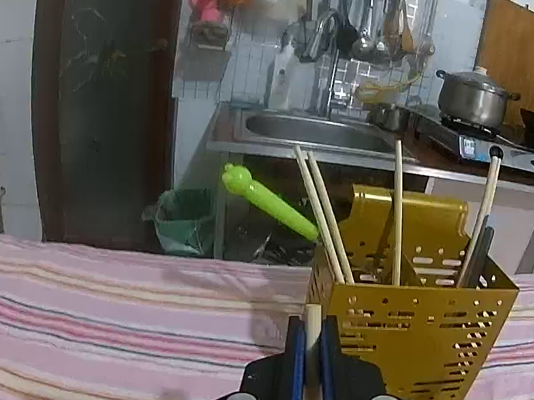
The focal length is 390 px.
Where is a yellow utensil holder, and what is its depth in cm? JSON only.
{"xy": [430, 333], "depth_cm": 27.3}
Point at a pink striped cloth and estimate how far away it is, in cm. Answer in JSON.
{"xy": [5, 350], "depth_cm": 25.9}
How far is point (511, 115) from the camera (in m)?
1.59
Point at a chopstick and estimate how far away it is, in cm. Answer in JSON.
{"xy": [317, 175], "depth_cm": 27.5}
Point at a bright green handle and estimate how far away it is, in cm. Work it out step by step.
Position in the image: (239, 181)
Opposite edges: (223, 171), (317, 228)
Span in pixels = √((317 - 223)² + (228 - 171)²) = 110 px
True span ≈ 7.7 cm
Distance from the camera = focal length · true span / span in pixels = 390 · 7.7 / 110 = 27.3 cm
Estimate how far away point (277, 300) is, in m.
0.41
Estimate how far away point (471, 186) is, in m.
1.14
